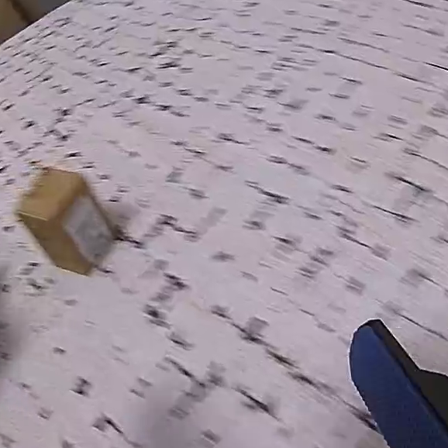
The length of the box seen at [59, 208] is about 5.2 centimeters.
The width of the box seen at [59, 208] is 3.5 centimeters.
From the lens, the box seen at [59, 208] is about 21.3 centimeters away.
